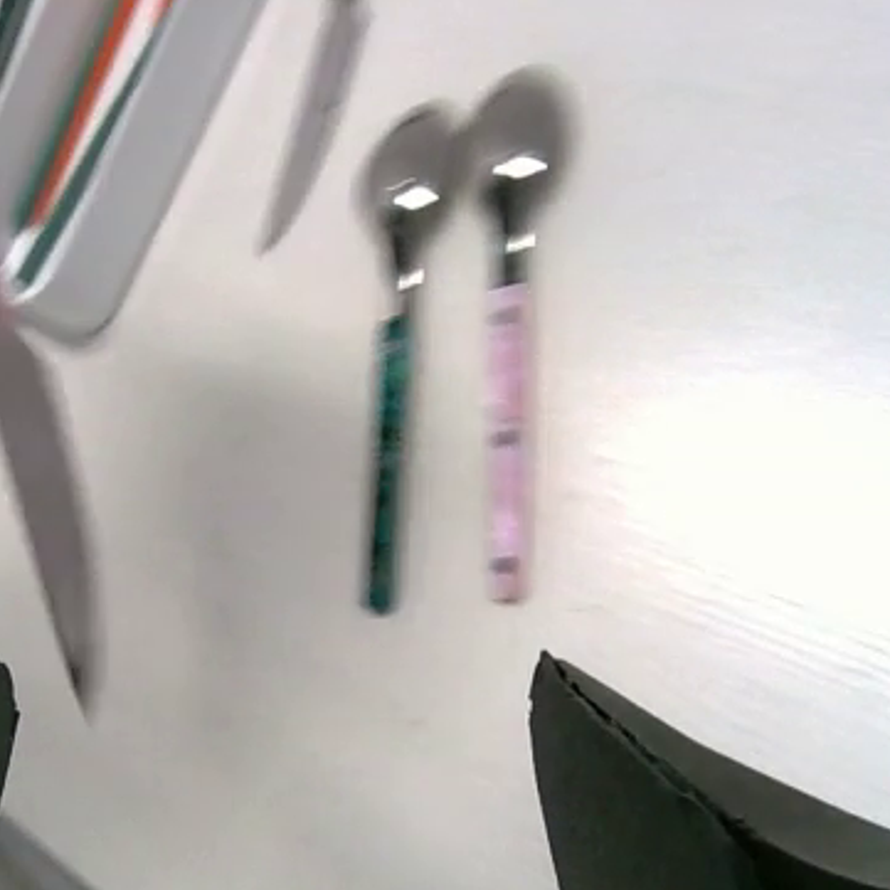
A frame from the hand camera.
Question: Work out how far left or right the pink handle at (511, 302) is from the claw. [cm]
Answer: Just about 8.0 cm to the right.

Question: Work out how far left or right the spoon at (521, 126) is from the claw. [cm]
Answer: Just about 8.5 cm to the right.

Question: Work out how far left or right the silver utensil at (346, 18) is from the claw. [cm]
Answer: Just about 1.9 cm to the right.

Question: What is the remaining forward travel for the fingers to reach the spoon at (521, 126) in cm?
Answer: That'd be 28.7 cm.

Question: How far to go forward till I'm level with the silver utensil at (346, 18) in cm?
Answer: Estimated 37.8 cm.

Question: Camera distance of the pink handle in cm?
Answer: Close to 36.2 cm.

